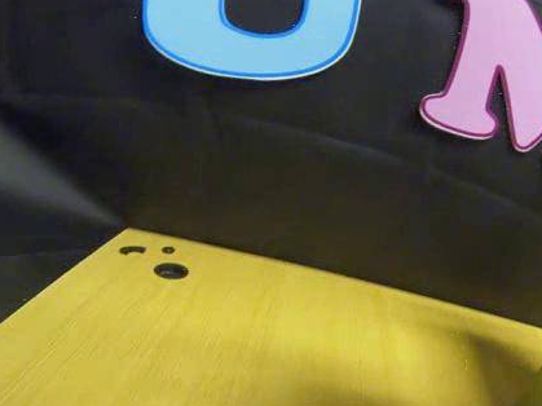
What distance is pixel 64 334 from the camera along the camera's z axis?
1.377ft

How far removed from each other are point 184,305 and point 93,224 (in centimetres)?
29.8

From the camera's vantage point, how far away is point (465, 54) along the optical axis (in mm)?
515

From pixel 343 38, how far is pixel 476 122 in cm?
22.2

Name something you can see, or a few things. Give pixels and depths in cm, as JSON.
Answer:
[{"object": "table", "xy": [215, 400], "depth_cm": 36.3}]

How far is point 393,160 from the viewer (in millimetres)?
599

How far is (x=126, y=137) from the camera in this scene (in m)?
0.65

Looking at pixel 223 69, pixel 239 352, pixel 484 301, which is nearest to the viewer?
pixel 239 352

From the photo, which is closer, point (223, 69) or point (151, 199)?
point (223, 69)

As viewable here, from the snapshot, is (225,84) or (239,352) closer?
(239,352)

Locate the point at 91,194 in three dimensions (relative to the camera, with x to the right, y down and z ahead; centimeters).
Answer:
(-31.7, -3.1, 70.0)

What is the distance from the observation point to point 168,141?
642 millimetres

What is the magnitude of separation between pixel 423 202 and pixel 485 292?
9.01 inches

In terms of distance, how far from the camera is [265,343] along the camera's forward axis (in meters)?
0.48

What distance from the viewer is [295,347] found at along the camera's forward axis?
490mm

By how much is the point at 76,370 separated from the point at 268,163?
427mm

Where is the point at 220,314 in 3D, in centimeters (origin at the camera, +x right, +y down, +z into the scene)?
(-6.7, 17.0, 53.5)

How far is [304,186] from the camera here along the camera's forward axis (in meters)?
0.64
